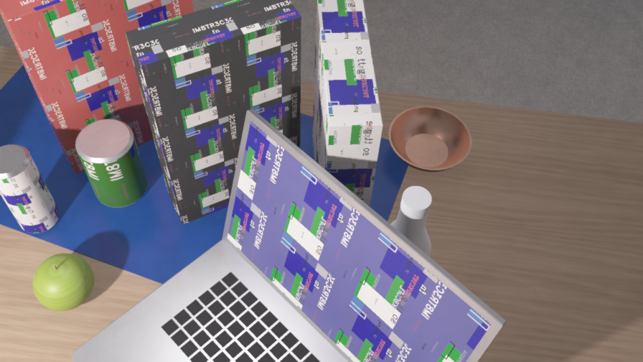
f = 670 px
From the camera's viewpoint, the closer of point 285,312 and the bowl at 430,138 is point 285,312.
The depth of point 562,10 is 235 centimetres.
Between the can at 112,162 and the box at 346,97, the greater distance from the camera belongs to the can.
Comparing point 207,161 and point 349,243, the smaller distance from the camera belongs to point 349,243.
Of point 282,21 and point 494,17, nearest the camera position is point 282,21.
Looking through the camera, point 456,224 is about 94 centimetres away.
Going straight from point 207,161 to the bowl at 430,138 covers 36 centimetres.
